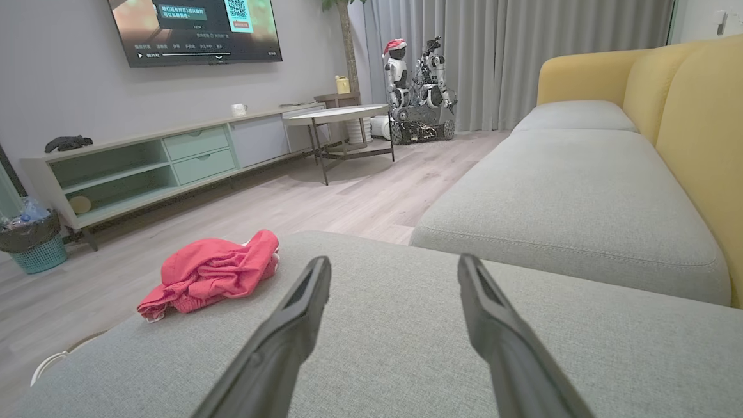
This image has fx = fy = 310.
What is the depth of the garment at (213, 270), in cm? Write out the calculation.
Actual size ≈ 18.1 cm
Edges: (155, 287), (275, 253)
Apparent size = √((275 − 155)² + (287 − 253)²) = 125 px
Depth = focal length × actual size / apparent size = 310 × 18.1 / 125 = 44.9 cm
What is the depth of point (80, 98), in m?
1.668
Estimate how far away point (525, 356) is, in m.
0.069
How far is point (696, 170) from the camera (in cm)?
73.2
